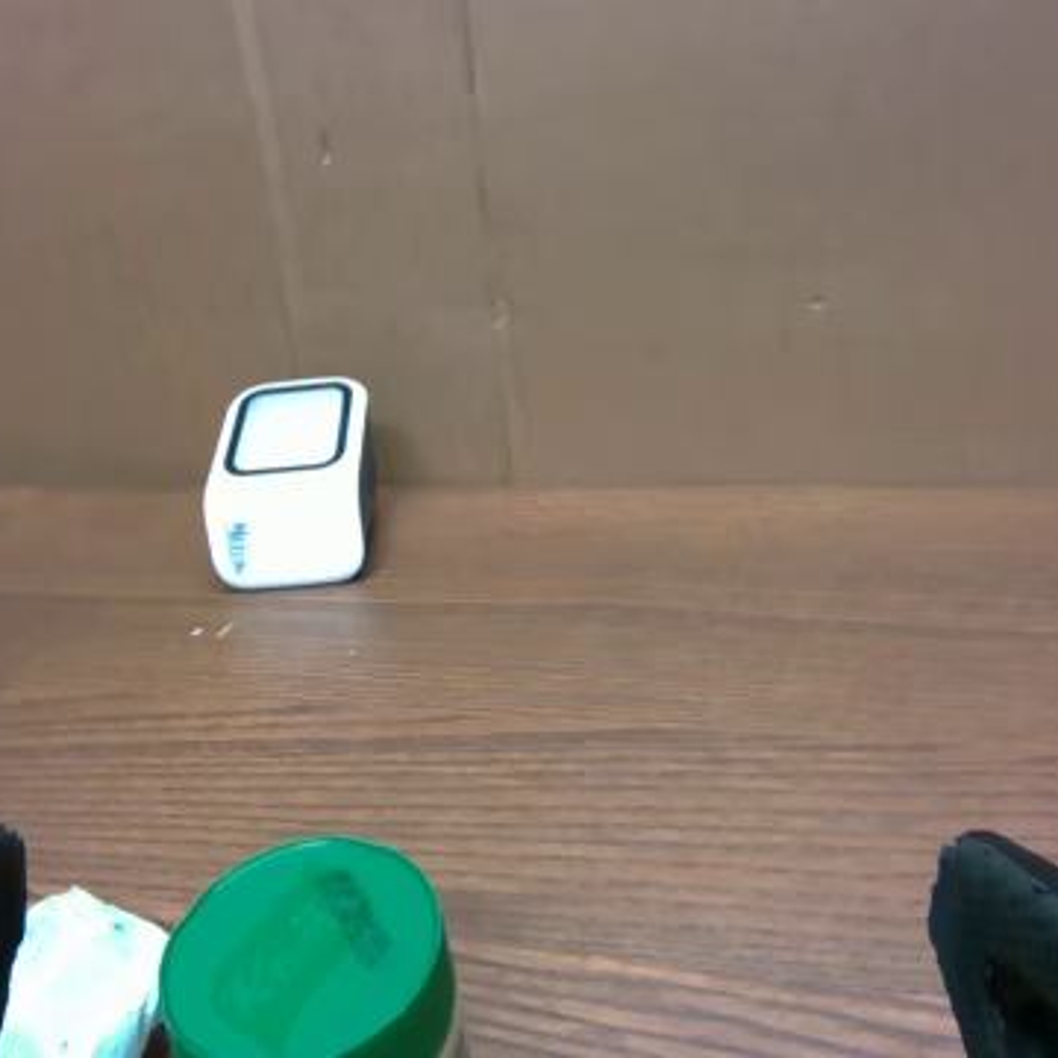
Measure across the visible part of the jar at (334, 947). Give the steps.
Physical span ≈ 6.6 cm
Endpoints: (166, 947), (448, 947)
Apparent span = 448 - 166 = 282 px
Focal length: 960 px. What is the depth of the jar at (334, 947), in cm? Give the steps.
Distance from the camera = focal length * physical span / apparent span = 960 * 6.6 / 282 = 22.5 cm
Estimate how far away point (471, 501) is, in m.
0.643
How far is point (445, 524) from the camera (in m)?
0.612
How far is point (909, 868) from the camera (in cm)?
32.0
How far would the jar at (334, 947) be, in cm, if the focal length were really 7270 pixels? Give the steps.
Distance from the camera = focal length * physical span / apparent span = 7270 * 6.6 / 282 = 170.1 cm
